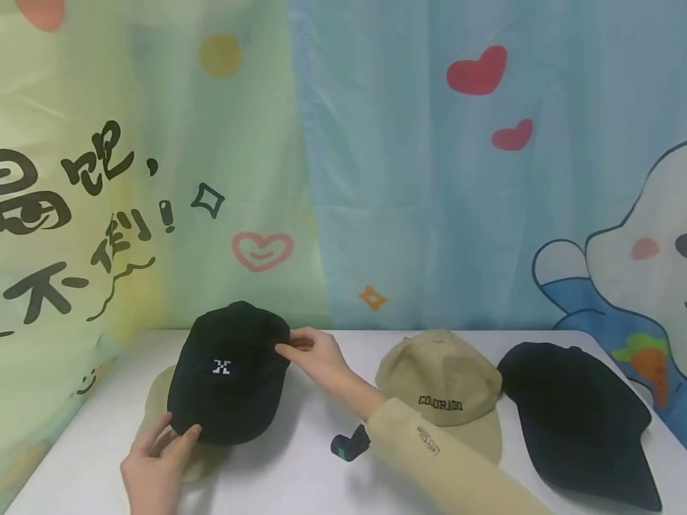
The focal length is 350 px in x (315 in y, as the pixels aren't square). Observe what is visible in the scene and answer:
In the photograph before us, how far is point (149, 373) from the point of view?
2.266 feet

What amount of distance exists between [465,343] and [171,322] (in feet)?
2.006

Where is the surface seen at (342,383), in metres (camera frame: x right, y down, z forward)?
(-0.002, 0.195, 0.494)

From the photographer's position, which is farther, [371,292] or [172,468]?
[371,292]

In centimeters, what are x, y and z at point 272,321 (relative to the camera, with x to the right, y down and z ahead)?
(-11.4, 11.4, 55.8)

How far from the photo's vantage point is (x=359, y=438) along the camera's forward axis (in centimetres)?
45.2

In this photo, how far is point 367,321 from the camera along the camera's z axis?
0.783 metres

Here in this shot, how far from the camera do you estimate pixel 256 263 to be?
0.714m

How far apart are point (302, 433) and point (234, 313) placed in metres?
0.247

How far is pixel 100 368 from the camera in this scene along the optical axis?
665 millimetres

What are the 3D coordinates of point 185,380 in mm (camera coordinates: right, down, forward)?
(-245, 213, 524)

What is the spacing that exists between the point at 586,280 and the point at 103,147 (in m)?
0.840

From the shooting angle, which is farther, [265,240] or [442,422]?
[265,240]

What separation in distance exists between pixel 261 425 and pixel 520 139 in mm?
607

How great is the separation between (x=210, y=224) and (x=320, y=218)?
224mm

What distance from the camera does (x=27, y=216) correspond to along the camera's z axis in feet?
1.417

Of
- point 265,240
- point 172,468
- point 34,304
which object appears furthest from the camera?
point 265,240

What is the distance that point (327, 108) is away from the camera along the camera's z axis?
1.724 feet

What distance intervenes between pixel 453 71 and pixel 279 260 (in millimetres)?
460

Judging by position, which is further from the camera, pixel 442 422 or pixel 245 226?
pixel 245 226

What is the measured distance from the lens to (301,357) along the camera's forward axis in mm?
518

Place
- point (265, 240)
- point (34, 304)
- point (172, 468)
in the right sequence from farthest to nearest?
point (265, 240) → point (34, 304) → point (172, 468)

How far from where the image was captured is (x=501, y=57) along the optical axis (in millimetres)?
501
